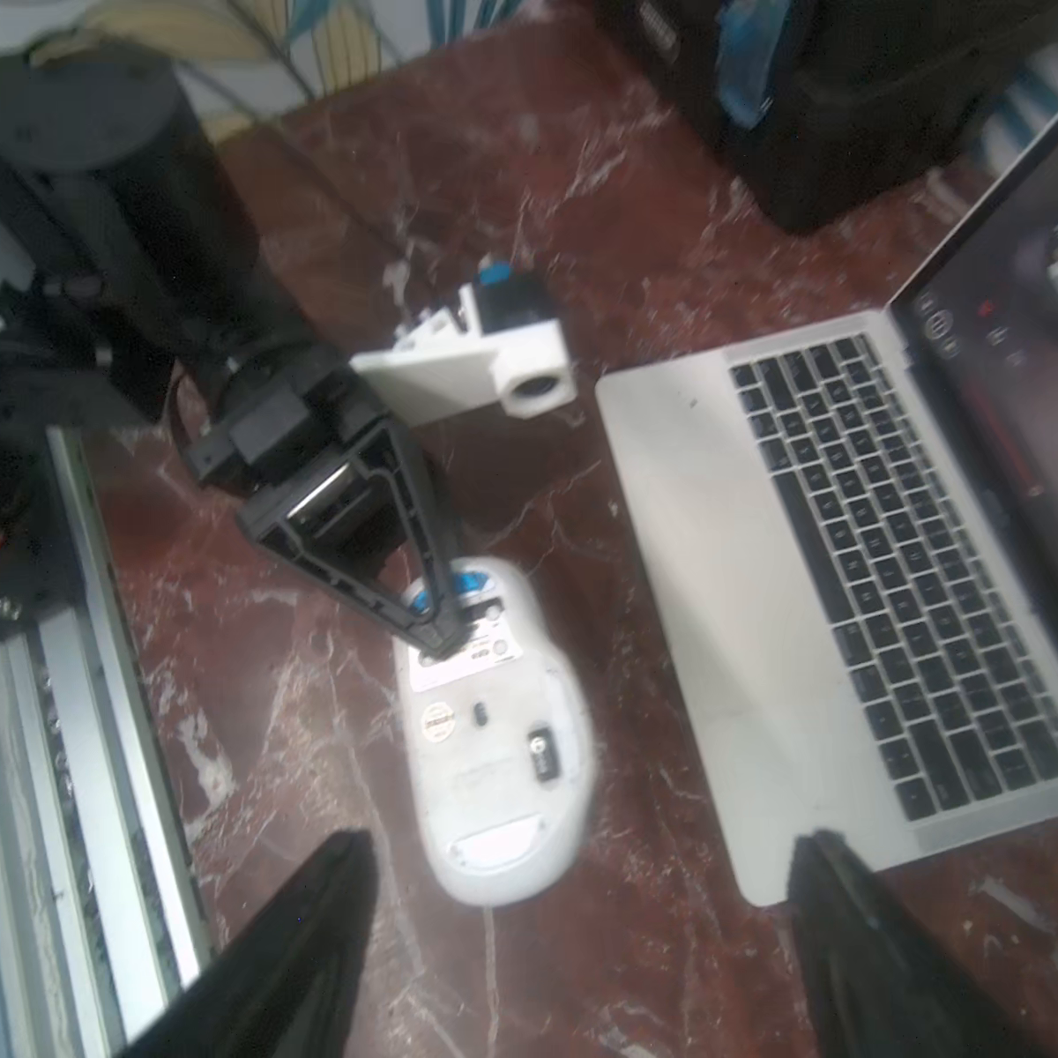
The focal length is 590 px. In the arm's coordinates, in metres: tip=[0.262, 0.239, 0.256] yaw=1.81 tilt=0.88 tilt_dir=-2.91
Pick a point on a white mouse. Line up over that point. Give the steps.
White mouse: at (490, 707)
Where the gripper would land: (581, 834)
Gap right in the picture ≈ -0.031 m
Gap up in the picture ≈ 0.035 m
Picture right, in the arm's axes = (cos(yaw), sin(yaw)) = (cos(1.81), sin(1.81)) = (-0.237, 0.972)
Picture up, in the arm's axes = (-sin(yaw), cos(yaw)) = (-0.972, -0.237)
Move = gap right × picture right + gap up × picture up = -0.031 × (-0.237, 0.972) + 0.035 × (-0.972, -0.237) = (-0.027, -0.038) m
New position = tip + move = (0.262, 0.239) + (-0.027, -0.038) = (0.235, 0.201) m
Distance to move = √((-0.027)² + (-0.038)²) = 0.047 m
Lined up before moving (within 0.02 m)? 0.047 ≥ 0.02, so no
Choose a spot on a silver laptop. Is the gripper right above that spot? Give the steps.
Silver laptop: at (1037, 523)
Where the gripper would land: (581, 834)
Gap right in the picture ≈ 0.264 m
Gap up in the picture ≈ 0.148 m
Picture right, in the arm's axes = (cos(yaw), sin(yaw)) = (cos(1.81), sin(1.81)) = (-0.237, 0.972)
Picture up, in the arm's axes = (-sin(yaw), cos(yaw)) = (-0.972, -0.237)
Move = gap right × picture right + gap up × picture up = 0.264 × (-0.237, 0.972) + 0.148 × (-0.972, -0.237) = (-0.206, 0.222) m
New position = tip + move = (0.262, 0.239) + (-0.206, 0.222) = (0.056, 0.461) m
Distance to move = √((-0.206)² + 0.222²) = 0.303 m
Lined up (within 0.02 m)? 0.303 ≥ 0.02, so no
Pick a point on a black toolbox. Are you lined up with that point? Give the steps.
Black toolbox: at (890, 75)
Where the gripper would land: (581, 834)
Gap right in the picture ≈ 0.185 m
Gap up in the picture ≈ 0.382 m
Picture right, in the arm's axes = (cos(yaw), sin(yaw)) = (cos(1.81), sin(1.81)) = (-0.237, 0.972)
Picture up, in the arm's axes = (-sin(yaw), cos(yaw)) = (-0.972, -0.237)
Move = gap right × picture right + gap up × picture up = 0.185 × (-0.237, 0.972) + 0.382 × (-0.972, -0.237) = (-0.415, 0.089) m
New position = tip + move = (0.262, 0.239) + (-0.415, 0.089) = (-0.153, 0.328) m
Distance to move = √((-0.415)² + 0.089²) = 0.424 m
Lined up (within 0.02 m)? 0.424 ≥ 0.02, so no
